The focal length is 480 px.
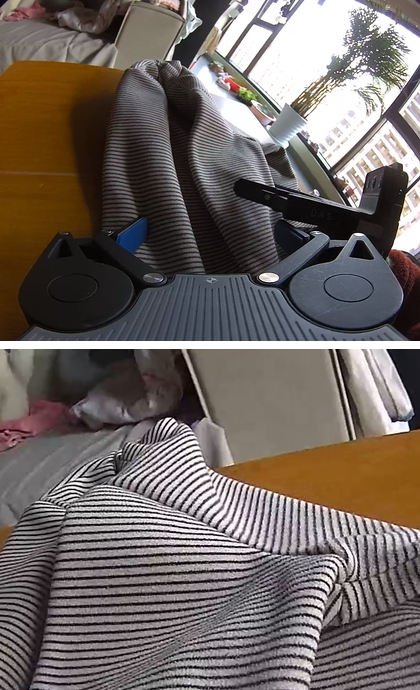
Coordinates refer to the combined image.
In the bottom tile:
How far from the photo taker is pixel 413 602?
162mm

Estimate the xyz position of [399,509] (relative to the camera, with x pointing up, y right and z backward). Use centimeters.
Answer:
(0.9, 11.2, -27.3)

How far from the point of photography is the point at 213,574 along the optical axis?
177mm

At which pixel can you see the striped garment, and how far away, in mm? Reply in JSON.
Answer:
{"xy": [172, 626], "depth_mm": 164}

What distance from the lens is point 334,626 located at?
0.16 m

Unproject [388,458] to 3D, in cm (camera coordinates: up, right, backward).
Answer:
(4.7, 12.9, -33.7)

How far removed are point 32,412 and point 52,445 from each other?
1.251 feet

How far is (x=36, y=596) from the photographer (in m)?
0.18

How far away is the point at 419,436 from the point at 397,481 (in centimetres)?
8.1

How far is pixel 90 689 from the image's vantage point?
0.15m

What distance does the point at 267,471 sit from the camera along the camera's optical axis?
376 millimetres

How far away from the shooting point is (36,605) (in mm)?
176

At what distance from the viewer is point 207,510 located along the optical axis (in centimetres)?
21.0

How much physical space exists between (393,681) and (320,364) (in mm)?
698

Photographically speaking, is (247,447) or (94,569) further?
(247,447)

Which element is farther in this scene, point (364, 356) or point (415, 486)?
point (364, 356)

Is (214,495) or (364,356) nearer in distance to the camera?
(214,495)

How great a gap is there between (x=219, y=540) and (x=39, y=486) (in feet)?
2.77
